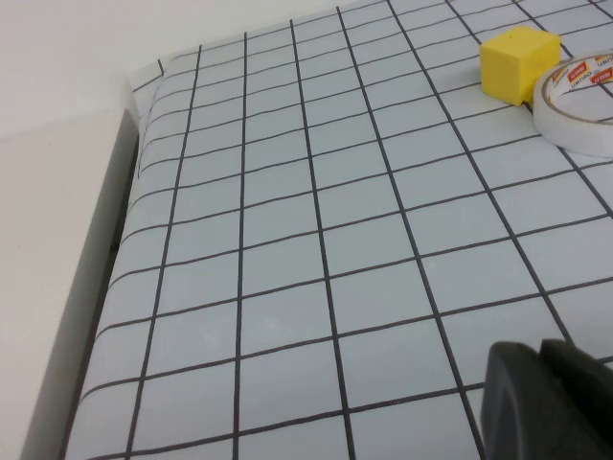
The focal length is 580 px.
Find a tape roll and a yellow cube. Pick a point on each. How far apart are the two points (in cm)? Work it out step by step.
Tape roll: at (579, 101), depth ~ 37.0 cm
Yellow cube: at (516, 63), depth ~ 36.4 cm
Offset in the image plane ~ 4.7 cm
Depth offset = 37.0 - 36.4 = 0.6 cm
Total distance = sqrt(offset in the image plane**2 + depth offset**2) = sqrt(4.7**2 + 0.6**2) = 4.7 cm
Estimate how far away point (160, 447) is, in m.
0.25
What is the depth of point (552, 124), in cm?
34.2
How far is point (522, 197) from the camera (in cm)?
31.6
